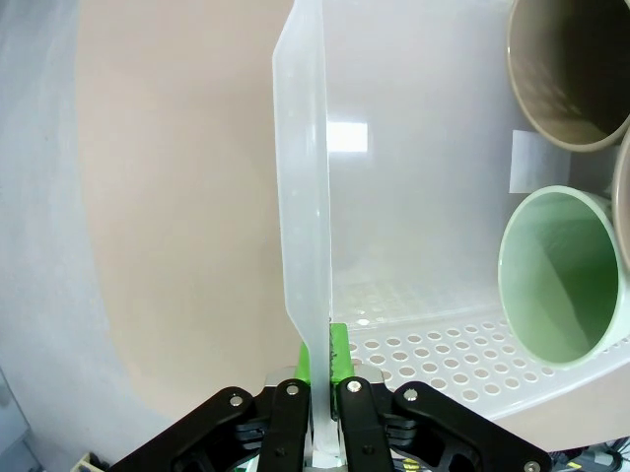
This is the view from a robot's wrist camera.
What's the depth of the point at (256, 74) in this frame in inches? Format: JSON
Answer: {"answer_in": 9.2}
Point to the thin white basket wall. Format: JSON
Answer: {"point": [306, 196]}
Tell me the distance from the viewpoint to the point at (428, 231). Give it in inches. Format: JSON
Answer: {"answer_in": 9.1}
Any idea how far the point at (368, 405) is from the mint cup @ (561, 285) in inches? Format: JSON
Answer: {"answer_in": 6.1}
